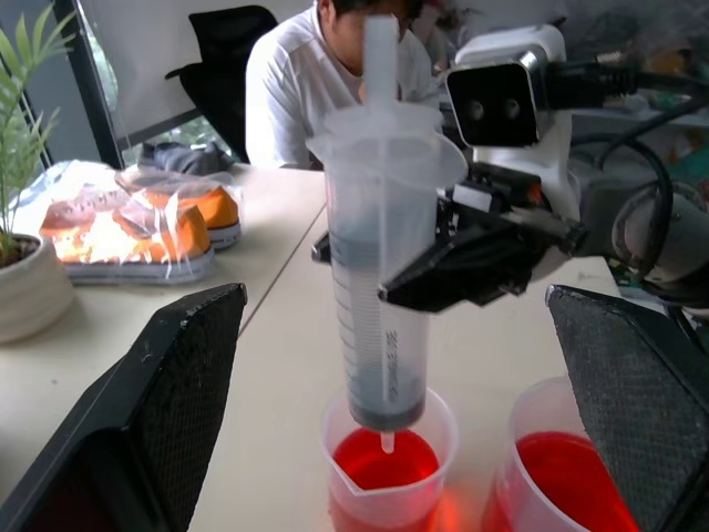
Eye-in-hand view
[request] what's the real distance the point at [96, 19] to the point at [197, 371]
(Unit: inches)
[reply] Approximately 47.0 in.
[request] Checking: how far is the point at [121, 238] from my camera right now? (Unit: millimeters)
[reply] Approximately 482 mm.
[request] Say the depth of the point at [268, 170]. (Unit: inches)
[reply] Approximately 31.8 in.
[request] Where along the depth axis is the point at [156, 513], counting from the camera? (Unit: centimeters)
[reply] Approximately 6.3 cm.
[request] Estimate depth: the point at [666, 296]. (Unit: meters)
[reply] Approximately 0.290 m.
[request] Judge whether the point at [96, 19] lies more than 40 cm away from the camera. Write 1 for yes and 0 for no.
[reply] 1
